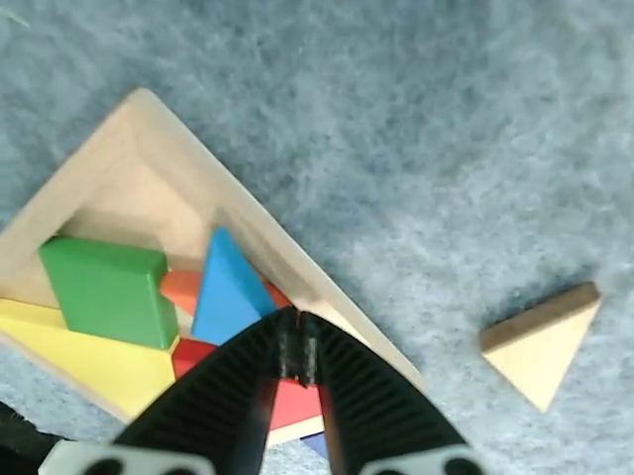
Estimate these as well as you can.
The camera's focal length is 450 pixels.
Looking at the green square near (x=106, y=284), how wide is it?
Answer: 3.6 centimetres
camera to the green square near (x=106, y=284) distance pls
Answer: 13.3 centimetres
